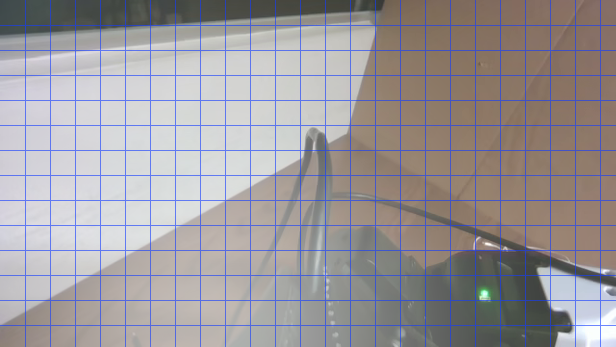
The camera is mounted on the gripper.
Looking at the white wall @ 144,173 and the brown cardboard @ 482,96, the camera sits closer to the white wall.
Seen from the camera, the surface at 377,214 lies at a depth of 31.5 in.
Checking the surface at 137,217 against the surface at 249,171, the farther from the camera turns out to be the surface at 249,171.
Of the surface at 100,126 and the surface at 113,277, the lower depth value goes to the surface at 100,126.
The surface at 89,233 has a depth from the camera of 19.3 in.
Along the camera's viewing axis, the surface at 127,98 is 16.9 in out.
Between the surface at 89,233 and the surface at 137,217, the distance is 3.0 in.
